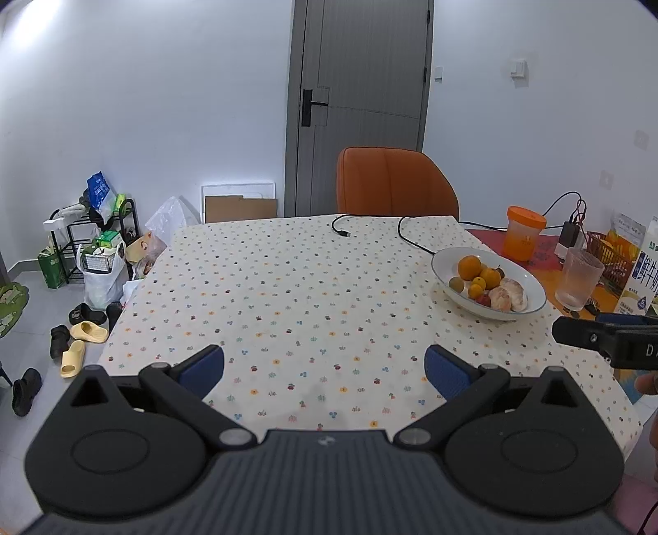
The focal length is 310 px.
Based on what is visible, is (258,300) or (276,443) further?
(258,300)

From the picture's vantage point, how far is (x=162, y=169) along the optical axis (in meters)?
1.62

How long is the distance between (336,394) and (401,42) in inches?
79.98

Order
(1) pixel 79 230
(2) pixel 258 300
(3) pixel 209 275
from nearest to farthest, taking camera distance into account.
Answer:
(2) pixel 258 300 → (3) pixel 209 275 → (1) pixel 79 230

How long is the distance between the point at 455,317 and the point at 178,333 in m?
0.38

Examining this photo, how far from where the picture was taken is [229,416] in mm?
254

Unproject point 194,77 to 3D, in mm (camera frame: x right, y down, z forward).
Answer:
(-766, -1143, 1391)

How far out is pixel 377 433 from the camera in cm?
6.0

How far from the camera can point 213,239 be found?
58.9 cm

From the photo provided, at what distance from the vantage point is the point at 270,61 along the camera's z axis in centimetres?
144.0

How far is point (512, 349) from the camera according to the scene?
0.35 meters

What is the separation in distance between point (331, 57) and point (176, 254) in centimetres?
160.1

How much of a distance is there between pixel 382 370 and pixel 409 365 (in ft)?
0.11

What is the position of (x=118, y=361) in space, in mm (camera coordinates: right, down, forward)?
(-242, 102, 286)

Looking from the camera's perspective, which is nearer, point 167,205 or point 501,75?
point 501,75

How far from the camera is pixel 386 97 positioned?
1.66 meters

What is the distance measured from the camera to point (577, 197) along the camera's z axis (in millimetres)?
777

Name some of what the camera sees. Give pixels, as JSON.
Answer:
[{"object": "fruit bowl", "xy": [531, 307]}]
